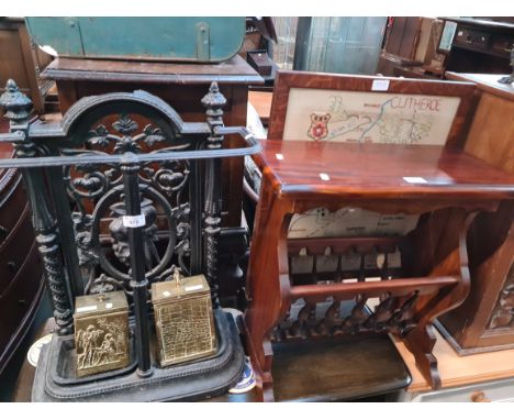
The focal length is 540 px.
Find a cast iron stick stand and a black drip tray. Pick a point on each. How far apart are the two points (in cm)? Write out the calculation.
Cast iron stick stand: at (136, 263), depth ≈ 105.1 cm
Black drip tray: at (135, 385), depth ≈ 113.5 cm
Gap across the image ≈ 26.7 cm
Depth gap = 113.5 - 105.1 = 8.4 cm
Distance = √(gap across the image² + depth gap²) = √(26.7² + 8.4²) = 28.0 cm
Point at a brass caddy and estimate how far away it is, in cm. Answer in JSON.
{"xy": [183, 319], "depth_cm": 114.5}
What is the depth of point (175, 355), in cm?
116.9
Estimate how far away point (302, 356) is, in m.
1.299
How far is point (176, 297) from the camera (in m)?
1.117
